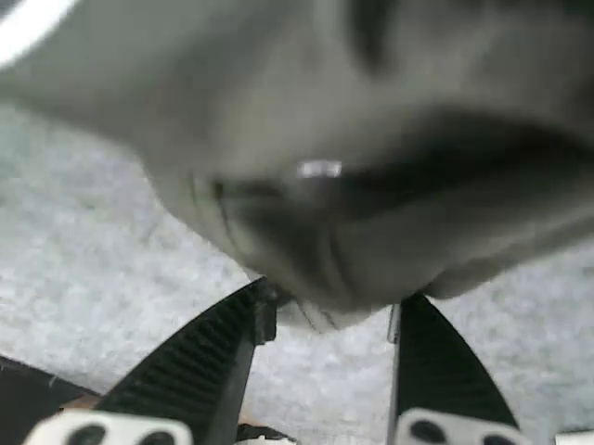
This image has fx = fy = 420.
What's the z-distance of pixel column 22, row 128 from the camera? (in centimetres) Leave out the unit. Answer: 11
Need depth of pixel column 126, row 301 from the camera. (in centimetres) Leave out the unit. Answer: 17
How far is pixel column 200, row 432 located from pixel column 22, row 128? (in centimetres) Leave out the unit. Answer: 9
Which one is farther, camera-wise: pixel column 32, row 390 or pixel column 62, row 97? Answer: pixel column 32, row 390
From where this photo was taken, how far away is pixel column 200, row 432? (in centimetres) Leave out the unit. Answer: 8
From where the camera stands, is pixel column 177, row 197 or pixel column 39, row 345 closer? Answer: pixel column 177, row 197
